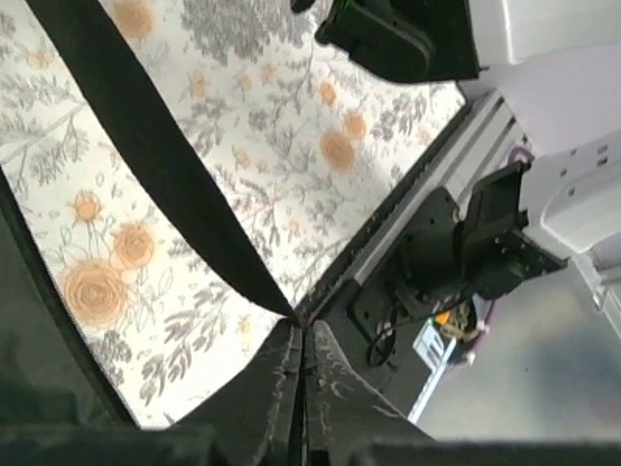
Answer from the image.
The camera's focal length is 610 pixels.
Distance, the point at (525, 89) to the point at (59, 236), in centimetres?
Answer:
59.4 centimetres.
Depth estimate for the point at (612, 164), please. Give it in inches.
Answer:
15.1 inches.
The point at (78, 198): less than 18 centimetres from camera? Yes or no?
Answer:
No.
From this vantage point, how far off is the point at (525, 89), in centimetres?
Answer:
75.2 centimetres.
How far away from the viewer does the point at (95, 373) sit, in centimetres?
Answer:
34.5 centimetres.
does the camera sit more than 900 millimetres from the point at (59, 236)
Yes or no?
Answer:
No.
